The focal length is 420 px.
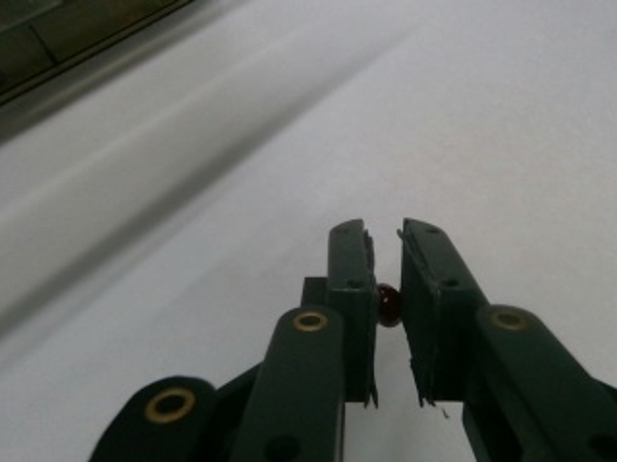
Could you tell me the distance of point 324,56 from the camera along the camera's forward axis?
0.190 metres

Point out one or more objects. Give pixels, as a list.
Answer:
- small dark red round bead [388,301]

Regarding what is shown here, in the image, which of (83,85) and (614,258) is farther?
(83,85)

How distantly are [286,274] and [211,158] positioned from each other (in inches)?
2.21

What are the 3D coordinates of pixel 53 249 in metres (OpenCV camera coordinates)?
(-0.087, 0.006, 0.149)

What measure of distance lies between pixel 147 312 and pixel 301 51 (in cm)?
13.0

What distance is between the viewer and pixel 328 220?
0.154 meters

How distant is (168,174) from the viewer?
0.162 meters

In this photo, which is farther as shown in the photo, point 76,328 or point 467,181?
point 467,181

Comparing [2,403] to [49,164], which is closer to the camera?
[2,403]

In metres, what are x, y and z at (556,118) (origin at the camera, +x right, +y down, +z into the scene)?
(0.109, -0.050, 0.176)

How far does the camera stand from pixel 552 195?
15.9 centimetres

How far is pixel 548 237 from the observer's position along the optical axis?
0.151m

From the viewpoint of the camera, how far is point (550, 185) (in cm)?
16.1

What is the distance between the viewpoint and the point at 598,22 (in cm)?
20.4

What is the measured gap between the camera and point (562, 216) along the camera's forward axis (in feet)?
0.508

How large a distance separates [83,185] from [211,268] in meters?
0.059

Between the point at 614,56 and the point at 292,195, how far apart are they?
17.5 cm
